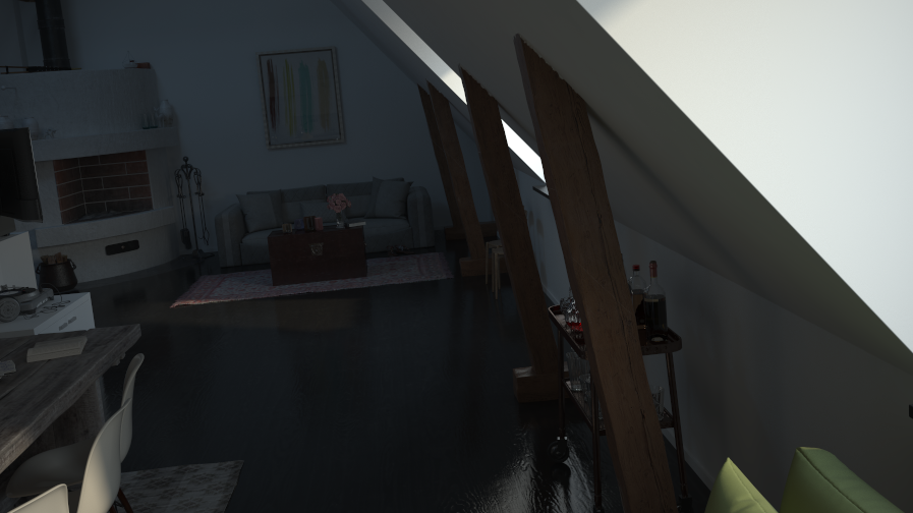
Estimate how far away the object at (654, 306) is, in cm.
347.1
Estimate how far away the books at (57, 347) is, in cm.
378.7
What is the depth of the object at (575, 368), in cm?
390.5
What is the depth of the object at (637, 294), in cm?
366.1
